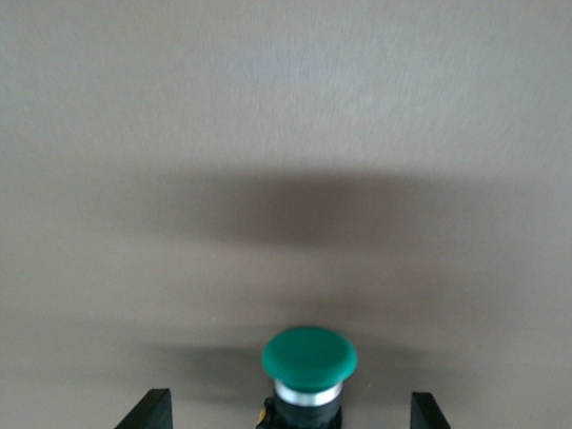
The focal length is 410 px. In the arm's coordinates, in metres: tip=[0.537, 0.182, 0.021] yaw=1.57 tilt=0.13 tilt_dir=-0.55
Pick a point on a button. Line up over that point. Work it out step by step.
Button: at (309, 362)
Going straight down, the gripper lands at: (294, 402)
Gap right in the picture ≈ 0.006 m
Gap up in the picture ≈ 0.017 m
Picture right, in the arm's axes = (cos(yaw), sin(yaw)) = (cos(1.57), sin(1.57)) = (0.001, 1.000)
Picture up, in the arm's axes = (-sin(yaw), cos(yaw)) = (-1.000, 0.001)
Move = gap right * picture right + gap up * picture up = 0.006 * (0.001, 1.000) + 0.017 * (-1.000, 0.001) = (-0.017, 0.006) m
Target = tip + move = (0.537, 0.182) + (-0.017, 0.006) = (0.520, 0.188) m
Distance to move = sqrt((-0.017)^2 + 0.006^2) = 0.018 m
Lined up already (within 0.02 m)? 0.018 < 0.02, so yes
